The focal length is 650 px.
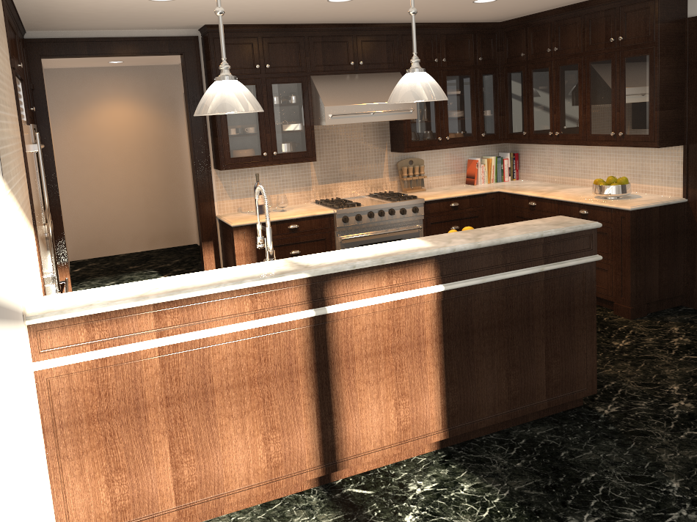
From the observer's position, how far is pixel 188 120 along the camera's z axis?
580cm

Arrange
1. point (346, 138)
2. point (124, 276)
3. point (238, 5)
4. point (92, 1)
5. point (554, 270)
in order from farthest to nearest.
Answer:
point (124, 276)
point (346, 138)
point (238, 5)
point (92, 1)
point (554, 270)

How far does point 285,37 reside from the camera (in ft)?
18.6

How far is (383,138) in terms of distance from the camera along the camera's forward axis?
6566 mm

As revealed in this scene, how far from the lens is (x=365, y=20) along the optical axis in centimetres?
577

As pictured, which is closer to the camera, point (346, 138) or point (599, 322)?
point (599, 322)

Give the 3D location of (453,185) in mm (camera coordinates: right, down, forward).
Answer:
(1135, -817, 6978)

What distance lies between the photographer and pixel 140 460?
279cm

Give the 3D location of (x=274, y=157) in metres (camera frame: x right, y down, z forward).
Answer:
(-0.68, -0.95, 5.85)

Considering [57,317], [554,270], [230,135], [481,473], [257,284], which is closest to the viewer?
[57,317]

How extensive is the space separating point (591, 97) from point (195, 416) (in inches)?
174

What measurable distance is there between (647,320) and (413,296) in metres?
2.87

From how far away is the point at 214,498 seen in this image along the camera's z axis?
295 centimetres

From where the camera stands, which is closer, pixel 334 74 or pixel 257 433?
pixel 257 433

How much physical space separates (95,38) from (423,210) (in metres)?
3.27

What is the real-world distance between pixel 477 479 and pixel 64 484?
183cm

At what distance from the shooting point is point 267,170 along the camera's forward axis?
6.15 m

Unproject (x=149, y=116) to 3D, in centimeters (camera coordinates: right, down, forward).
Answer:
(-279, -203, 896)

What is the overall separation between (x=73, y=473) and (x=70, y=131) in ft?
22.9

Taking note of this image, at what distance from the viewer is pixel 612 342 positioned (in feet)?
15.6

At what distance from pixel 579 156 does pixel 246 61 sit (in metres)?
3.30

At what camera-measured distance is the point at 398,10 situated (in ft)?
17.3

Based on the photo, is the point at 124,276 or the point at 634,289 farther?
the point at 124,276
